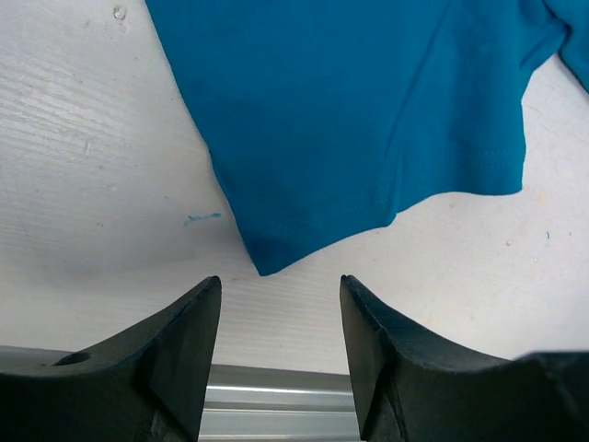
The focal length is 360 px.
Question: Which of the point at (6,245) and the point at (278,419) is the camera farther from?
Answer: the point at (278,419)

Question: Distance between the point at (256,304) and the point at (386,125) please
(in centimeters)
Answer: about 10.7 centimeters

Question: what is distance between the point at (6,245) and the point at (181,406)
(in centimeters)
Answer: about 10.2 centimeters

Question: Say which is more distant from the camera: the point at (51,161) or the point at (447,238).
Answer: the point at (447,238)

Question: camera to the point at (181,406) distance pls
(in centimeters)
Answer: about 9.6 centimeters

